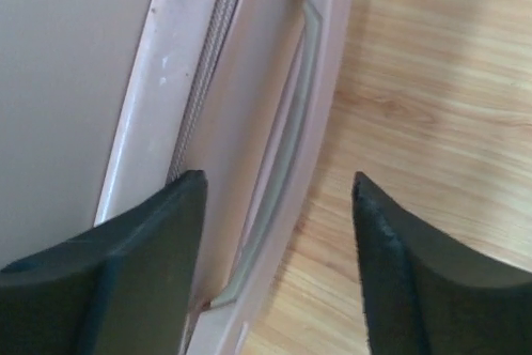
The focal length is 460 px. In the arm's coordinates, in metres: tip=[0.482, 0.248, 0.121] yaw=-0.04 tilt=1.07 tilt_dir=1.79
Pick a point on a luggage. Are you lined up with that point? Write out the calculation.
Luggage: at (97, 12)
Where the gripper would land if it went straight down: (357, 184)
Gap right in the picture: about -0.015 m
Gap up in the picture: about 0.037 m
Picture right, in the arm's axes = (cos(yaw), sin(yaw)) = (cos(-0.04), sin(-0.04)) = (0.999, -0.040)
Picture up, in the arm's axes = (-sin(yaw), cos(yaw)) = (0.040, 0.999)
Move = gap right * picture right + gap up * picture up = -0.015 * (0.999, -0.040) + 0.037 * (0.040, 0.999) = (-0.014, 0.038) m
New position = tip + move = (0.482, 0.248) + (-0.014, 0.038) = (0.468, 0.286) m
Distance to move = sqrt((-0.014)^2 + 0.038^2) = 0.040 m
Lined up (within 0.02 m)? 0.040 >= 0.02, so no
